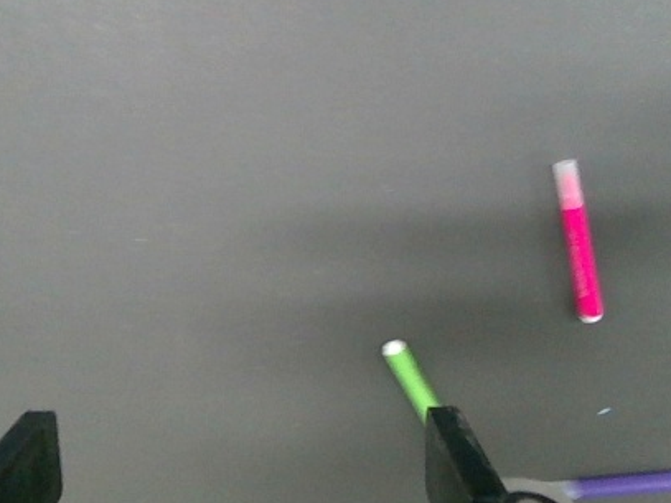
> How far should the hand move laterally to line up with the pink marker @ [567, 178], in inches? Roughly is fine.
right by 9
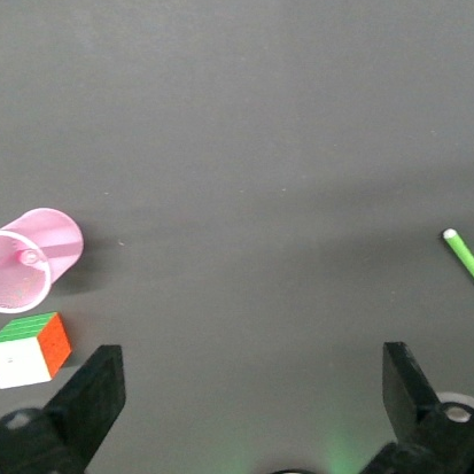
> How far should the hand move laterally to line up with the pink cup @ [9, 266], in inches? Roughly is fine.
left by 12
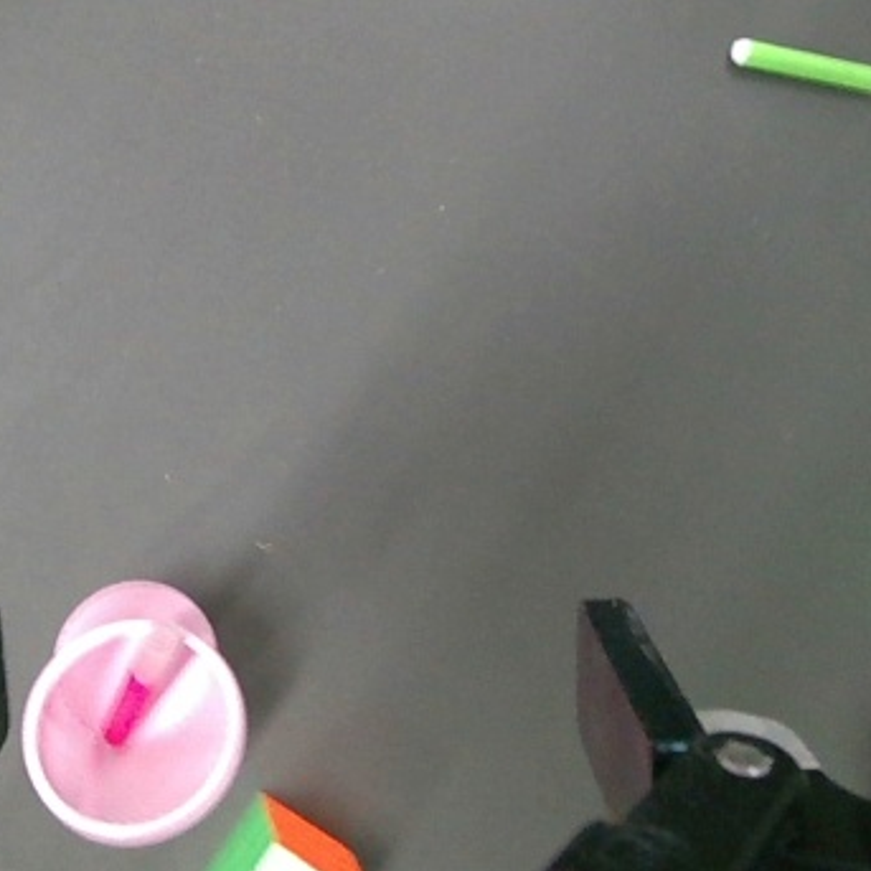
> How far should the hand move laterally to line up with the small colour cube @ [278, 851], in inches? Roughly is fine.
left by 1
